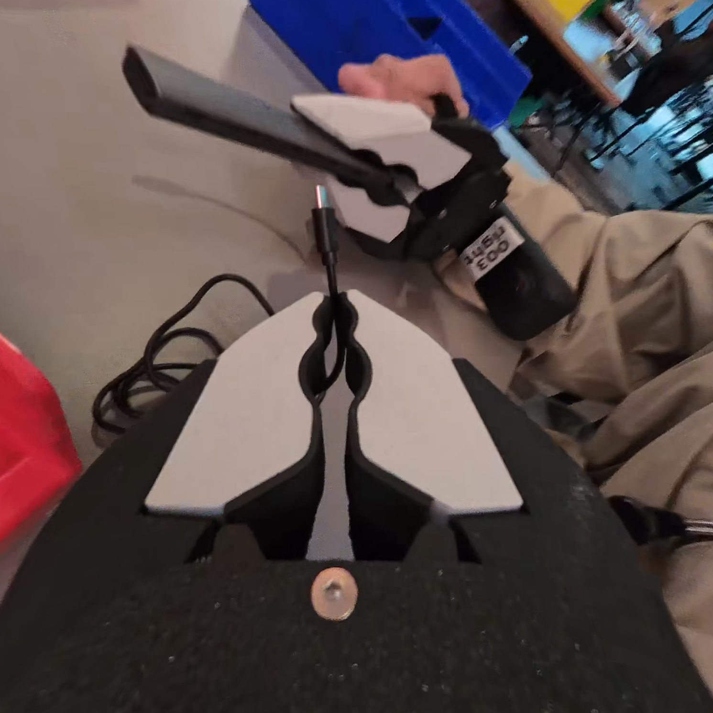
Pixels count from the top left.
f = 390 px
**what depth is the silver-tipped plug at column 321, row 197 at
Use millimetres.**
147 millimeters

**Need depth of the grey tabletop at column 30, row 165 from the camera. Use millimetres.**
206 millimeters

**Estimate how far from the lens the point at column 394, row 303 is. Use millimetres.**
323 millimeters

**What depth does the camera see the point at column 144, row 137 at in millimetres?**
253 millimeters

